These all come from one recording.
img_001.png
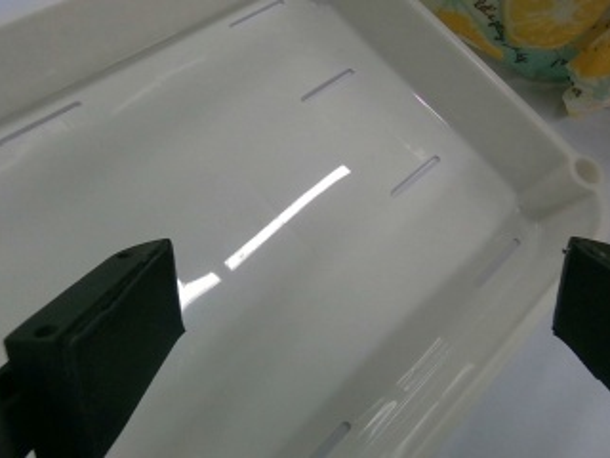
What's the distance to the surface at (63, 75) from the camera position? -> About 0.181 m.
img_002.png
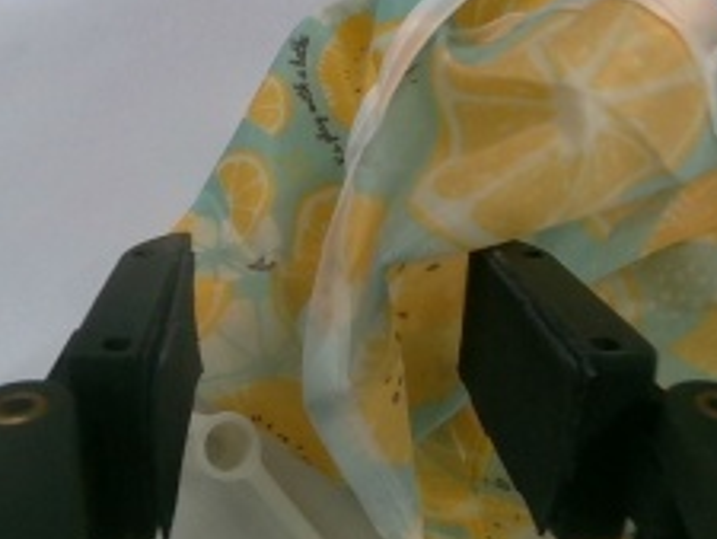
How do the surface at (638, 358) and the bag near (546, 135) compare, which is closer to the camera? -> The surface at (638, 358).
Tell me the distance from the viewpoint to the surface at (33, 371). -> About 0.190 m.
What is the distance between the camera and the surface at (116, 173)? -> About 0.216 m.
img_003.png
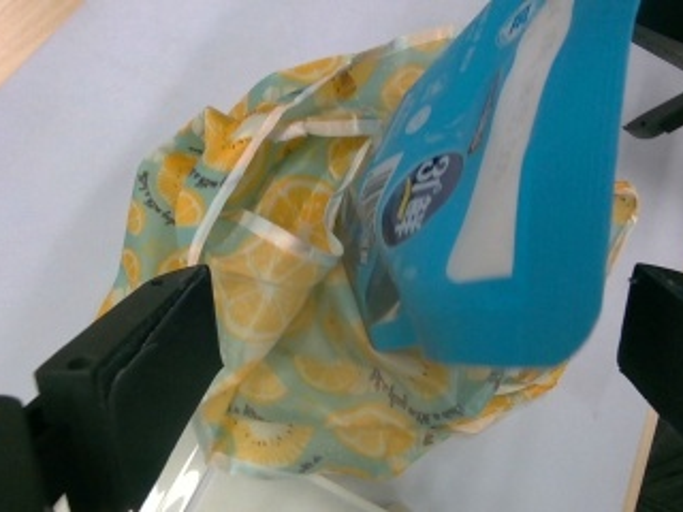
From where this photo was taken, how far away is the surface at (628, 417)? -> About 0.316 m.
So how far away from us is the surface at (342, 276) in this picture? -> About 0.205 m.
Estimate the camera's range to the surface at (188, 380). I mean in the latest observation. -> About 0.084 m.
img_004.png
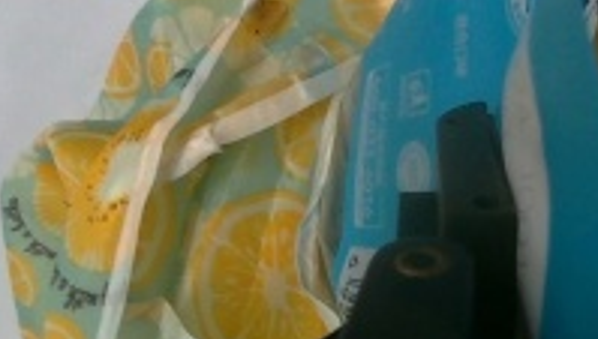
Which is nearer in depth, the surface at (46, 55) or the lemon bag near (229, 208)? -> The lemon bag near (229, 208).
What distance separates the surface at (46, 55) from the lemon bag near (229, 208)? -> About 0.160 m.
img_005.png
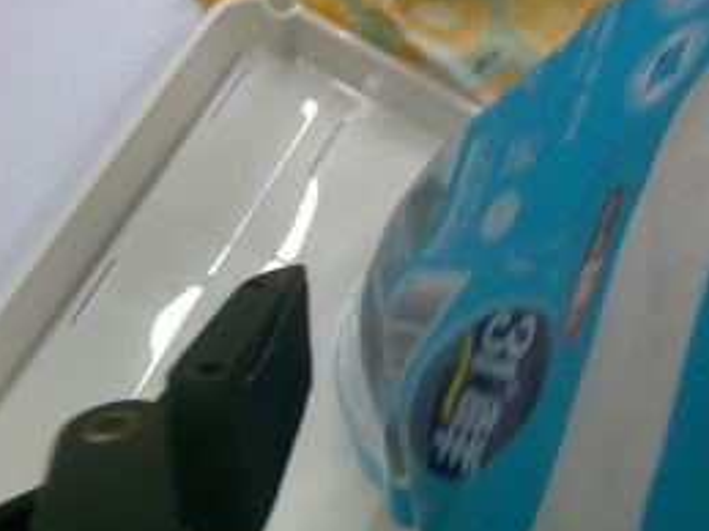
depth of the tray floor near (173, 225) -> About 0.294 m.
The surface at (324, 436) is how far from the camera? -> About 0.282 m.
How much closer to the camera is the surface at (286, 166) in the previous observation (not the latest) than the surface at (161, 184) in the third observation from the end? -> 0.093 m.
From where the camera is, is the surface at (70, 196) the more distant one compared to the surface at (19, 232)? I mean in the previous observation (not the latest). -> No.
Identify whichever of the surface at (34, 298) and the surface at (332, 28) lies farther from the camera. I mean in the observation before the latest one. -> The surface at (34, 298).
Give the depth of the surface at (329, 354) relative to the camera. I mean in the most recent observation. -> About 0.289 m.
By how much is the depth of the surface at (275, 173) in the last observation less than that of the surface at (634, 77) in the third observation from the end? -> 0.100 m.
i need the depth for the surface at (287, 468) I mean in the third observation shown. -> About 0.222 m.
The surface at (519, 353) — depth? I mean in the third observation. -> About 0.083 m.
